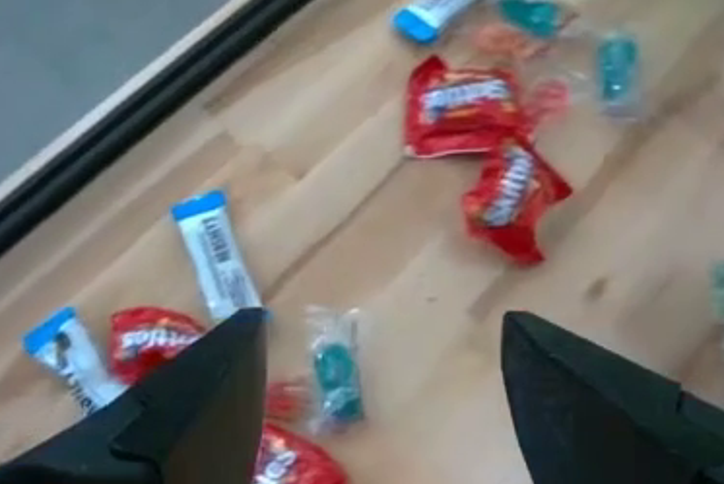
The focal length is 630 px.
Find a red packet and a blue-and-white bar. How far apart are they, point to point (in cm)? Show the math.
Red packet: at (154, 341), depth ≈ 34.5 cm
Blue-and-white bar: at (212, 253), depth ≈ 38.0 cm
Gap across the image ≈ 5.3 cm
Depth gap = 38.0 - 34.5 = 3.5 cm
Straight-line distance = √(gap across the image² + depth gap²) = √(5.3² + 3.5²) = 6.4 cm
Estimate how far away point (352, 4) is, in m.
0.453
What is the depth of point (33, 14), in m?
1.487
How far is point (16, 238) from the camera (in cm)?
39.8
